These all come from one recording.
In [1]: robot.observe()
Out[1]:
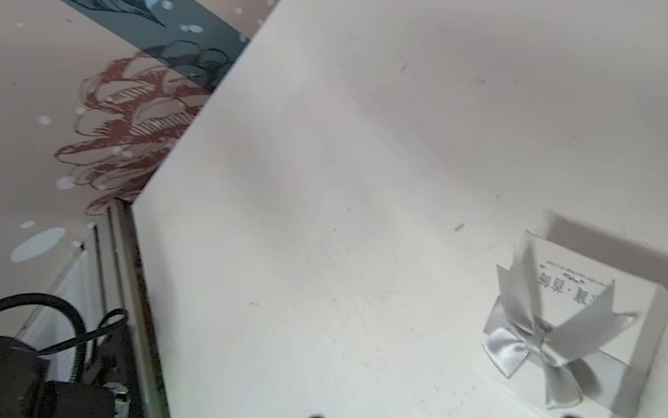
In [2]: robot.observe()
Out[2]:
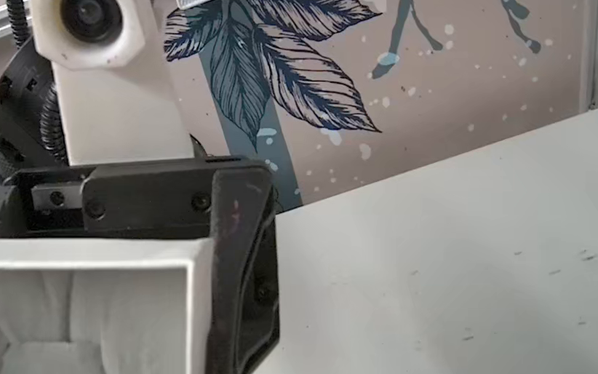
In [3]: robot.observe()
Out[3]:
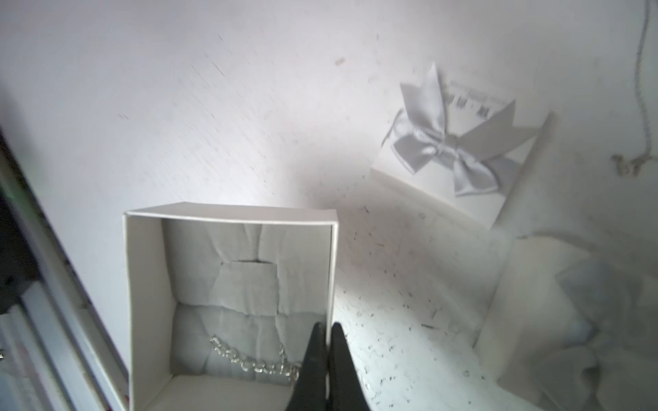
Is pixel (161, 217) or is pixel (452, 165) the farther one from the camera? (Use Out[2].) Looks like pixel (452, 165).
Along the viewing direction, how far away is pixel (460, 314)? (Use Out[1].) It's roughly 306mm from the lens.
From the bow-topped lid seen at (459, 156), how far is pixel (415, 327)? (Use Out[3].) I'd say 104mm.
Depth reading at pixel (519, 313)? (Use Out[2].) Approximately 523mm.
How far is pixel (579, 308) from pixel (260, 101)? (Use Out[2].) I get 438mm.
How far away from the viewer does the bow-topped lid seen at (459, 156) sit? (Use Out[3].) Roughly 128mm from the viewpoint.
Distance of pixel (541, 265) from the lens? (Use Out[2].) Approximately 565mm.
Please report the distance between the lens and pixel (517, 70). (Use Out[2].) Estimated at 792mm.
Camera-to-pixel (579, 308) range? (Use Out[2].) The depth is 515mm.
